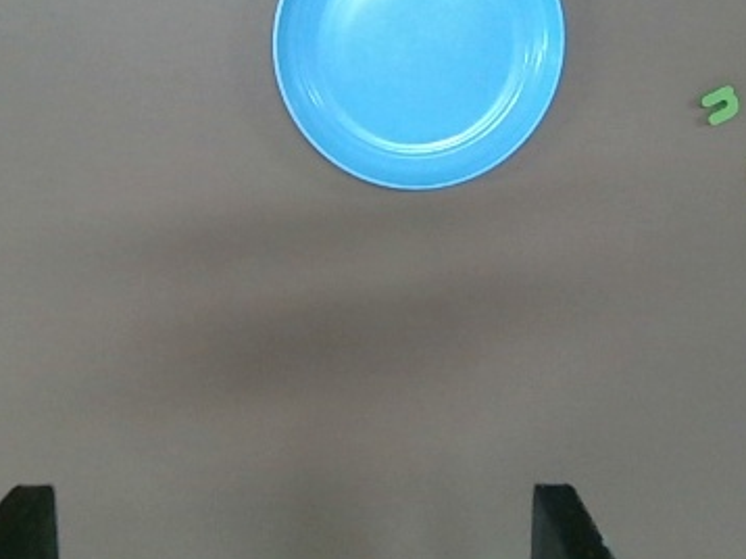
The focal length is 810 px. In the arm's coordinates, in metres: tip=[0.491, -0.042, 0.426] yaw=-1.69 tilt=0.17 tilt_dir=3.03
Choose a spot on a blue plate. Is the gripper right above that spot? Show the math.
Blue plate: pixel (417, 36)
Going straight down, the gripper lands at: (331, 135)
Gap right in the picture ≈ 0.061 m
Gap up in the picture ≈ 0.067 m
Picture right, in the arm's axes = (cos(yaw), sin(yaw)) = (cos(-1.69), sin(-1.69)) = (-0.119, -0.993)
Picture up, in the arm's axes = (-sin(yaw), cos(yaw)) = (0.993, -0.119)
Move = gap right · picture right + gap up · picture up = 0.061 · (-0.119, -0.993) + 0.067 · (0.993, -0.119) = (0.059, -0.069) m
Goal = tip + move = (0.491, -0.042) + (0.059, -0.069) = (0.550, -0.111) m
Length of the move = √(0.059² + (-0.069)²) = 0.091 m
Lined up (within 0.02 m)? 0.091 ≥ 0.02, so no
